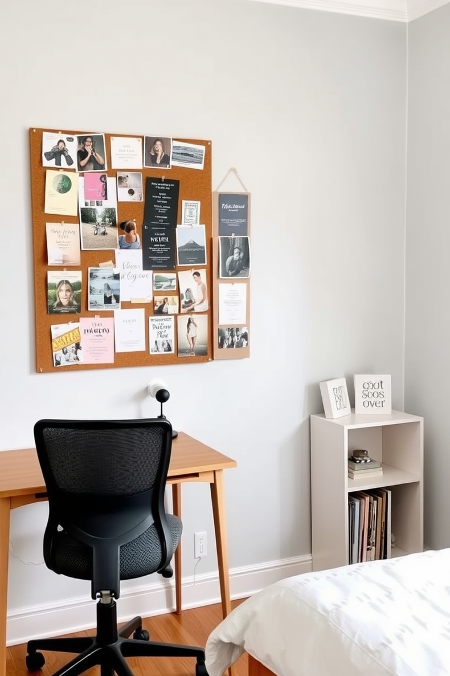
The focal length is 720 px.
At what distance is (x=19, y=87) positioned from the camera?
271 centimetres

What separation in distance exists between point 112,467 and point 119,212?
114cm

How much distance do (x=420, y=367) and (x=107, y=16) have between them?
209 cm

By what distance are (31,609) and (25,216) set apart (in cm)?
154

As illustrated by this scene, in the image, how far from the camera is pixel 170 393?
10.0 ft

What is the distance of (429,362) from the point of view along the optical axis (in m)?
3.39

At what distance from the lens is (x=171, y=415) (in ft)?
10.0

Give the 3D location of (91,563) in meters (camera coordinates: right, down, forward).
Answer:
(-0.42, 0.70, 2.24)

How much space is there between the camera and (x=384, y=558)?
3348 millimetres

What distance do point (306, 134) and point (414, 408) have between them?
1.41 meters

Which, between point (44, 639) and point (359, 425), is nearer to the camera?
point (44, 639)

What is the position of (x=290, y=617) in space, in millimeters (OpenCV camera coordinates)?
(158, 677, 1750)

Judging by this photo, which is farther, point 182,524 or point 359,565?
point 182,524

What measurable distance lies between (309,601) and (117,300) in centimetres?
154

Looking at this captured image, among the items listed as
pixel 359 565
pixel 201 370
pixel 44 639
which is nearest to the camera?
pixel 359 565

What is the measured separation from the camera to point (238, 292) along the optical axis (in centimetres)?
314

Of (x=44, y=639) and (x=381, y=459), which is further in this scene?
(x=381, y=459)

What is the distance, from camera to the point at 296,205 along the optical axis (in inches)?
128

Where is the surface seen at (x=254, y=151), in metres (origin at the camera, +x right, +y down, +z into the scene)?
(0.13, -0.82, 3.15)

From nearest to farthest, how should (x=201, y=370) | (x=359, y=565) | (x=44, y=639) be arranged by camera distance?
1. (x=359, y=565)
2. (x=44, y=639)
3. (x=201, y=370)

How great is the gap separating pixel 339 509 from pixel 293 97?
72.5 inches

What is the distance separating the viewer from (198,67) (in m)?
3.02

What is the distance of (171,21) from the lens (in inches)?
116
